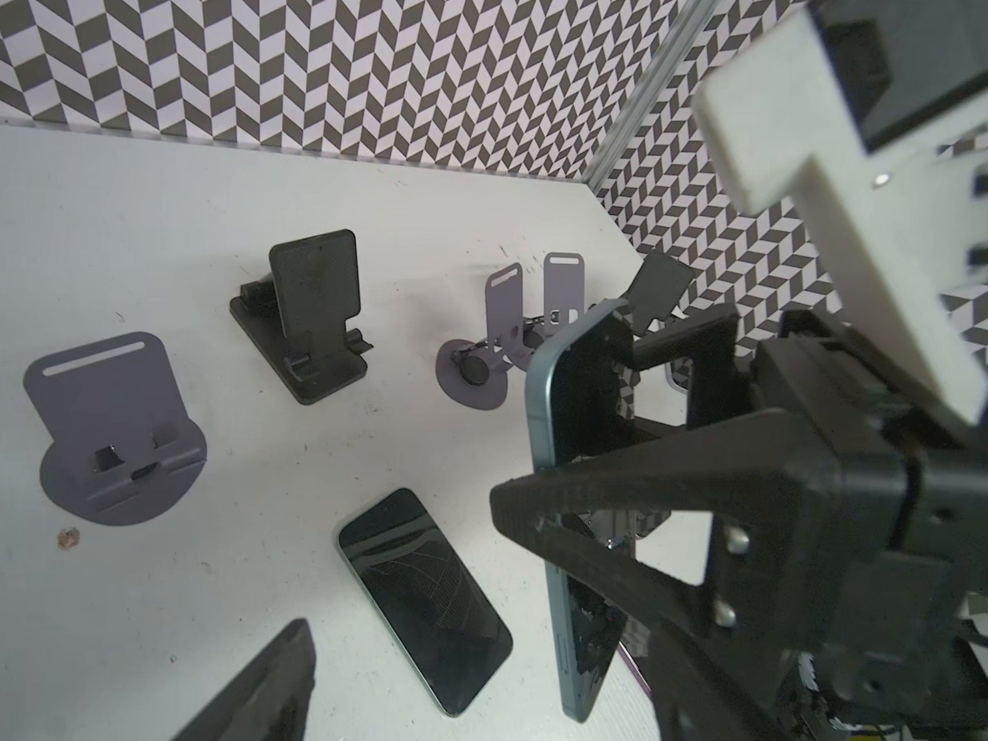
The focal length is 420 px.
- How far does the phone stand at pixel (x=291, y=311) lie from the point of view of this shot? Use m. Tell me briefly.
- The camera sees the phone stand at pixel (x=291, y=311) at a depth of 0.315 m.
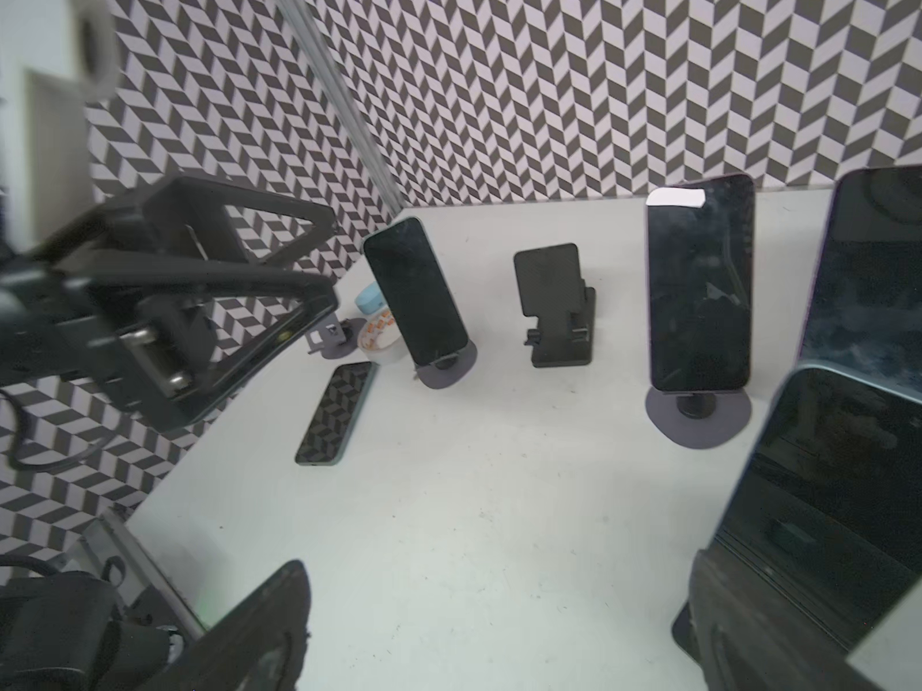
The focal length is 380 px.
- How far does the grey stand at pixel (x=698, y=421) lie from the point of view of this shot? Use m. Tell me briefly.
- The camera sees the grey stand at pixel (x=698, y=421) at a depth of 0.346 m.
